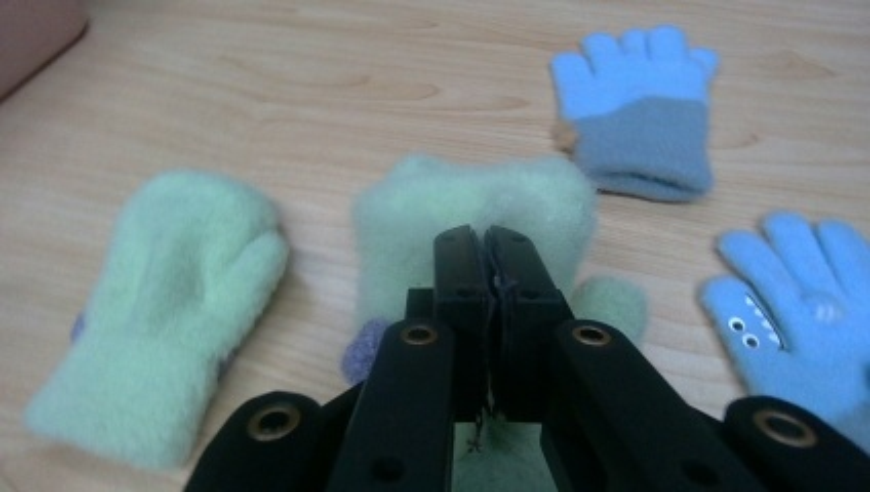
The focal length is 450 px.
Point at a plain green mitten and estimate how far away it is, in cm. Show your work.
Position in the image: (193, 263)
Opposite edges: (101, 454), (232, 180)
Apparent size = √((232 - 101)² + (454 - 180)²) = 304 px
Actual size ≈ 10.5 cm
Depth = focal length × actual size / apparent size = 450 × 10.5 / 304 = 15.5 cm
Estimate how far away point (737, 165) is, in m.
0.21
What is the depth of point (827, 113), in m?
0.23
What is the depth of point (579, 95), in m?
0.23
